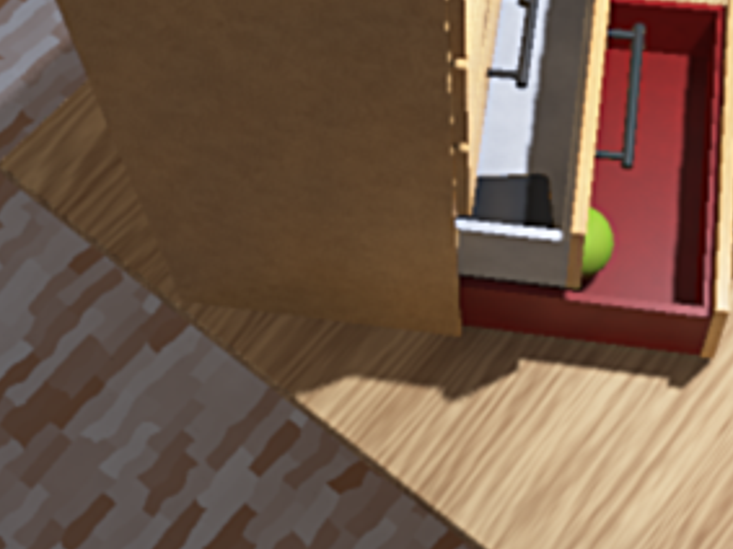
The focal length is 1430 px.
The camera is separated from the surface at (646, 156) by 1.45m.
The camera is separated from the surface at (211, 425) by 2.18m.
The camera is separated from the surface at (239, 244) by 1.29m.
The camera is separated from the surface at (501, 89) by 1.37m.
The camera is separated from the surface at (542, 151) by 1.33m.
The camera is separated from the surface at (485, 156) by 1.34m.
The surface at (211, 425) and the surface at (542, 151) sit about 1.00m from each other.
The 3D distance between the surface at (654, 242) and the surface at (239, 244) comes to 0.41m.
